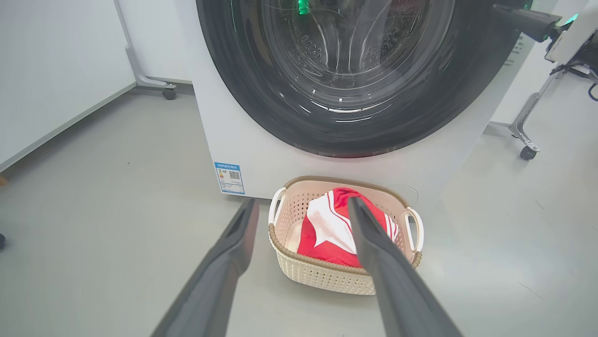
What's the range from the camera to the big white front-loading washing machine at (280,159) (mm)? Roughly 544 millimeters from the viewpoint.
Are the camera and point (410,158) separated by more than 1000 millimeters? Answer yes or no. no
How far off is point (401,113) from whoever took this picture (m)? Point (401,113) sits about 0.403 meters away.
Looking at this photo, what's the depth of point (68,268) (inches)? It's about 15.8 inches away.
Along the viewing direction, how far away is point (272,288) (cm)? Around 46.2 centimeters.
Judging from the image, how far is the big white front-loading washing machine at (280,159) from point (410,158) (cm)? Best guess: 29.5 centimeters.
